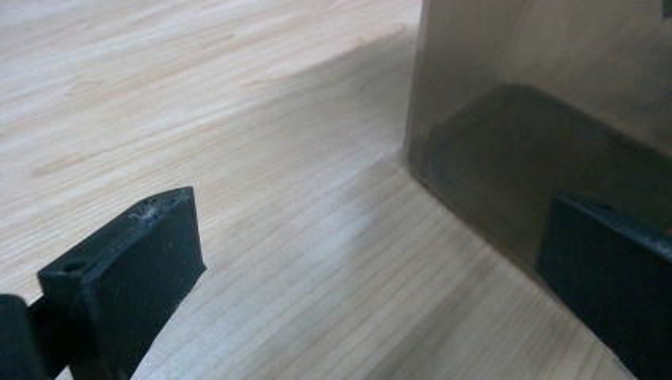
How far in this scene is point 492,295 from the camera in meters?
0.139

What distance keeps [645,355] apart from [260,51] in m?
0.244

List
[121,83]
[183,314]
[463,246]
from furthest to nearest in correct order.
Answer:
[121,83], [463,246], [183,314]

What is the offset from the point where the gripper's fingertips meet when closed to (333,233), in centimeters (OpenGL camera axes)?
(-1.1, -1.2, -4.0)

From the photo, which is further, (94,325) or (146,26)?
(146,26)

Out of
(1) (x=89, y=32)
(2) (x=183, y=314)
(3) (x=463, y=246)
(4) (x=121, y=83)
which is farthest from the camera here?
(1) (x=89, y=32)

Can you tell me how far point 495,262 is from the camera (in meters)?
0.148

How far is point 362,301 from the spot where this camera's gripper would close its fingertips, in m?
0.042

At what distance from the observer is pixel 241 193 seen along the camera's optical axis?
16.5cm

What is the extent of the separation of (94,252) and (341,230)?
105 mm

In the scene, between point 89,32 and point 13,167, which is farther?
point 89,32

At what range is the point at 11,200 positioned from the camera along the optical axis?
15.7cm

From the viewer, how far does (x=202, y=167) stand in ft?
0.570

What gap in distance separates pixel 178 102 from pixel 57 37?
0.123 m

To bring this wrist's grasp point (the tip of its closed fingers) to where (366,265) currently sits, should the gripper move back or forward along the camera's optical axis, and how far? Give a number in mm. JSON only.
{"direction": "forward", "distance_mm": 31}

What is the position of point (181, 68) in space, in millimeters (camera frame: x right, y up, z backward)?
(-101, 80, -224)

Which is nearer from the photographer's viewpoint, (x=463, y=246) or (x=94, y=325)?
(x=94, y=325)

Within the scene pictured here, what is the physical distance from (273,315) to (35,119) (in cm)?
17.8

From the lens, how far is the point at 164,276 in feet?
0.242

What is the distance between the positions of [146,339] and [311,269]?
0.079 meters

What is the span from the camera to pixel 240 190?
0.166m

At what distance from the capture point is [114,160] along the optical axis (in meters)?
0.174

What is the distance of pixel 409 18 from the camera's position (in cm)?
27.7

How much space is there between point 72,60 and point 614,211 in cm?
29.2

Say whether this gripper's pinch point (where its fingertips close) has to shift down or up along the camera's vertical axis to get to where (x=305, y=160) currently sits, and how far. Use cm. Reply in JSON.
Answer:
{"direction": "up", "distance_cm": 2.3}

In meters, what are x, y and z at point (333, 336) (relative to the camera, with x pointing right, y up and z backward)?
(-0.001, -0.054, -0.127)

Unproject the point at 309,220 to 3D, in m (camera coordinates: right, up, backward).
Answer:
(-0.012, -0.014, -0.157)
